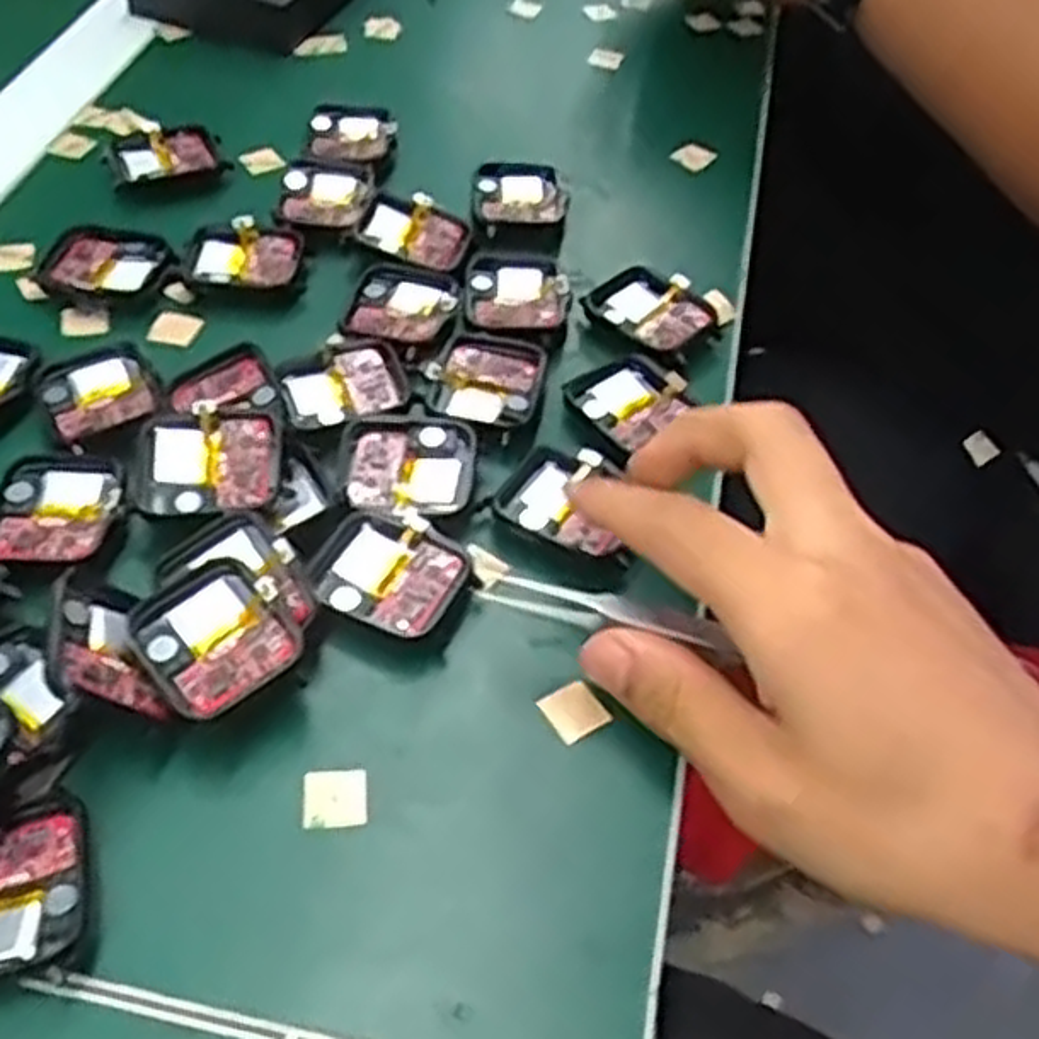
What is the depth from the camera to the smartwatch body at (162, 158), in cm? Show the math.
Edges: (110, 167), (228, 161)
Real size across the view ≈ 4.9 cm
Size in the image = √((228 − 110)² + (167 − 161)²) = 118 px
Focal length ≈ 1090 px
Distance from the camera = focal length × real size / size in the image = 1090 × 4.9 / 118 = 45.3 cm
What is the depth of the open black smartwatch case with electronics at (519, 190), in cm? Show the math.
Edges: (472, 195), (567, 195)
Real size across the view ≈ 3.9 cm
Size in the image = 567 − 472 = 95 px
Distance from the camera = focal length × real size / size in the image = 1090 × 3.9 / 95 = 44.7 cm
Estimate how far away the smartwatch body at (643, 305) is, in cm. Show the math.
Edges: (581, 302), (720, 326)
Real size across the view ≈ 5.2 cm
Size in the image = √((720 − 581)² + (326 − 302)²) = 141 px
Distance from the camera = focal length × real size / size in the image = 1090 × 5.2 / 141 = 40.2 cm
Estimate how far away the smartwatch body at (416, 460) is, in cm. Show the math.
Edges: (339, 466), (475, 466)
Real size across the view ≈ 4.3 cm
Size in the image = 475 − 339 = 136 px
Distance from the camera = focal length × real size / size in the image = 1090 × 4.3 / 136 = 34.5 cm
